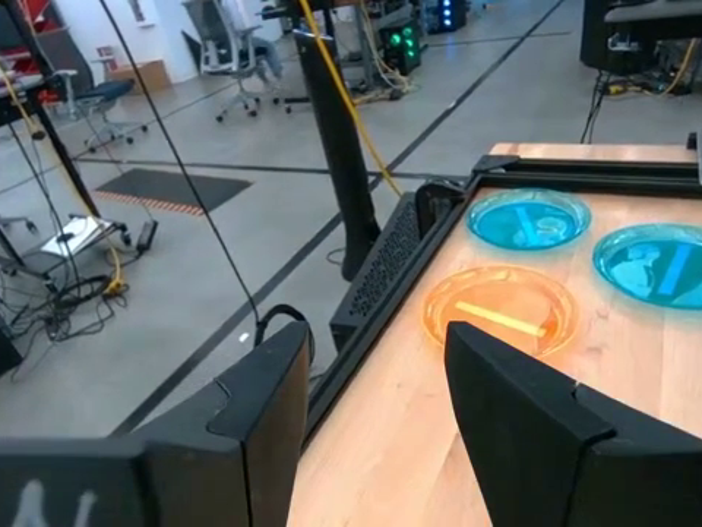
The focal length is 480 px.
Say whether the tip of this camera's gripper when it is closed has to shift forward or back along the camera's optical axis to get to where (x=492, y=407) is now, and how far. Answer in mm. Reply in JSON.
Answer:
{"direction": "back", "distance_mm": 28}

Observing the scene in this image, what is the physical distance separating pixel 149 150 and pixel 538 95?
11.444 ft

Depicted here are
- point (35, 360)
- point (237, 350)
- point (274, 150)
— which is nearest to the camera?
point (237, 350)

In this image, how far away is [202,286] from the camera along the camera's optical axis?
233.5cm

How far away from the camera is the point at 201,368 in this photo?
1832 mm

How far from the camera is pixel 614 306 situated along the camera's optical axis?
492 mm

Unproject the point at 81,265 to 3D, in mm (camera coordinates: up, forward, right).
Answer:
(-13, 2687, -1568)

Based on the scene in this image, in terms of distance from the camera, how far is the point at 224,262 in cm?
249.1

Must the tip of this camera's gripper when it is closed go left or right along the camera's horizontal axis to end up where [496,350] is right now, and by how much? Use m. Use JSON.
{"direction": "right", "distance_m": 0.021}

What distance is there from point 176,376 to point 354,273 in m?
0.855

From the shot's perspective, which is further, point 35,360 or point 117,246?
point 117,246

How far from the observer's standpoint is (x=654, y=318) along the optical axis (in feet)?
1.540

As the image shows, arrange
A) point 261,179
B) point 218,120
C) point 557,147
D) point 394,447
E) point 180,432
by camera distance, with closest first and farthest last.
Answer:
point 180,432 < point 394,447 < point 557,147 < point 261,179 < point 218,120

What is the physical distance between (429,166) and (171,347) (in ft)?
6.292

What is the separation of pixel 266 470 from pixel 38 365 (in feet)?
7.979

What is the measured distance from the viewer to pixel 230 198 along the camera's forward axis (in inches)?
124.70

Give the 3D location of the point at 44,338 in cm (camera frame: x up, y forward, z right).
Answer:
(-36.0, 219.8, -146.6)

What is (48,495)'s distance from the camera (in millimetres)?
34

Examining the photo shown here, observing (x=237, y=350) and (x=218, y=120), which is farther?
(x=218, y=120)

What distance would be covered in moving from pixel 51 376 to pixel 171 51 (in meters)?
5.673

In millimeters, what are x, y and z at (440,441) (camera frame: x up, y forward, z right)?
(-148, 396, 75)

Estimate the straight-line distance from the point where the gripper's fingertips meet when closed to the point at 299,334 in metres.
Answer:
0.021

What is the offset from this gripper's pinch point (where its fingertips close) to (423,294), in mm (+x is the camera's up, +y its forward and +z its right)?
(-17, 453, 78)

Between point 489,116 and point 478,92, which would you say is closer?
point 489,116

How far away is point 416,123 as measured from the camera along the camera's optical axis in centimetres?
374.8

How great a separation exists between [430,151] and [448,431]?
301.8cm

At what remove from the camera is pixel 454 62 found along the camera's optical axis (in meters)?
5.142
